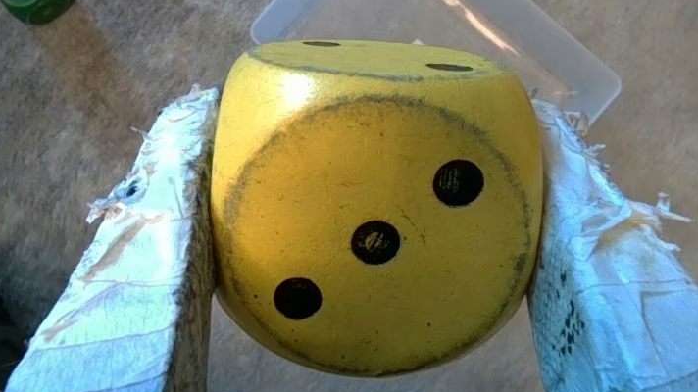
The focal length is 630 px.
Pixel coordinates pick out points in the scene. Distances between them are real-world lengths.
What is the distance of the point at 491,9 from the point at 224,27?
249mm

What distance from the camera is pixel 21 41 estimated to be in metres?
0.573

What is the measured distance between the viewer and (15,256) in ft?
1.919

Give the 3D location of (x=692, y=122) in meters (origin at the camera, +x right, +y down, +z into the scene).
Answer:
(0.321, -0.070, 0.604)

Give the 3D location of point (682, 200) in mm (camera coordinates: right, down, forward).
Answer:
(310, 3, 607)

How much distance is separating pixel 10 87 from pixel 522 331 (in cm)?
53.6

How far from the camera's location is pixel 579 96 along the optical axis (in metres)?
0.574

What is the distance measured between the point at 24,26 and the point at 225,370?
380 millimetres

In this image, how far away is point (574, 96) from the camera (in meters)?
0.580

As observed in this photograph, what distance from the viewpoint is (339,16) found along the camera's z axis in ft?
1.907

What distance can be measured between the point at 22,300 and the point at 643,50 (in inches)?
24.97

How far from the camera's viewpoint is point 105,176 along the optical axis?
22.98 inches

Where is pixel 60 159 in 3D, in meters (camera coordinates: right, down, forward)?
(-0.276, -0.035, 0.581)

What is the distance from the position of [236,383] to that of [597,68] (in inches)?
16.82

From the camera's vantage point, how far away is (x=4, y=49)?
0.573 meters

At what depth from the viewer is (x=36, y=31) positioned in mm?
573

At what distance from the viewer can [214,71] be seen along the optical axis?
0.582 metres
